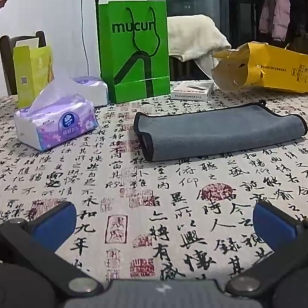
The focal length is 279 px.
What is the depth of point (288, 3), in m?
2.52
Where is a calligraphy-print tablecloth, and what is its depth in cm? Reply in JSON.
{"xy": [166, 207], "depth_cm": 31.9}
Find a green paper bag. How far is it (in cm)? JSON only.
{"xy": [134, 49], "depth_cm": 71.2}
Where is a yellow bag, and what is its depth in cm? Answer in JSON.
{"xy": [271, 68], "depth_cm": 67.3}
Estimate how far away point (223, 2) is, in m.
2.15
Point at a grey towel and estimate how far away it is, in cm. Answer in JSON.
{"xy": [218, 132], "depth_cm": 47.4}
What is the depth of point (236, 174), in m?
0.38
